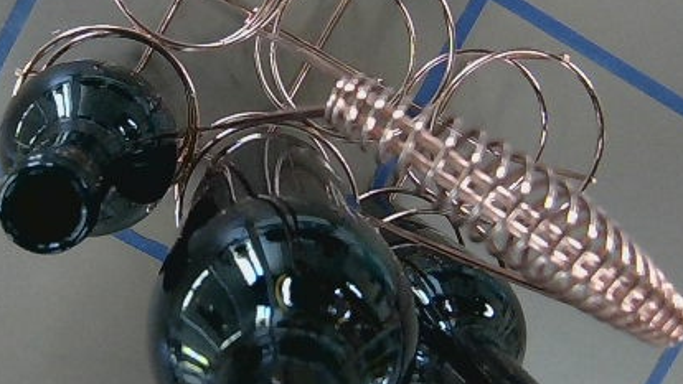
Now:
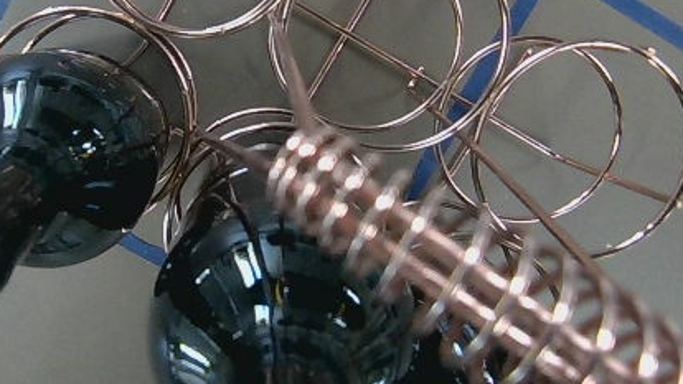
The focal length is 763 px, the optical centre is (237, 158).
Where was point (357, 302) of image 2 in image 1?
moved
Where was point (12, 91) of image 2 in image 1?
[60, 92]
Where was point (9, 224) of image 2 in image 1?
[99, 177]
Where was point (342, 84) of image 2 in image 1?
[313, 94]
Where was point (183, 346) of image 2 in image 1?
moved
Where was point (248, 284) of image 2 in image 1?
moved
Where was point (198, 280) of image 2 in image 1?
moved
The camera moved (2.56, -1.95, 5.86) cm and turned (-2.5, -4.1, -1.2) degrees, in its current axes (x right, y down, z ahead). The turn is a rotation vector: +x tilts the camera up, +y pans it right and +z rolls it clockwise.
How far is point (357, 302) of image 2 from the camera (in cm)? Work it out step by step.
In image 1: it moved, so can't triangulate
Estimated depth ≈ 18.4 cm
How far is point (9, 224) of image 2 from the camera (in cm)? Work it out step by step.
In image 1: (99, 177)
Lens distortion: small
With the camera's turn undone = (99, 177) rotated by (2.5, 4.1, 1.2) degrees = (155, 141)
Disparity in x = 155 - 9 = 146 px
Pixels from centre = 155 - 237 = -82 px
Depth = (focal length × move right - pixels from centre × move ahead) / disparity = (763 × 2.56 - (-82) × 5.86) / 146 = (1953.28 - (-480.52)) / 146 = 2433.8 / 146 = 16.7 cm
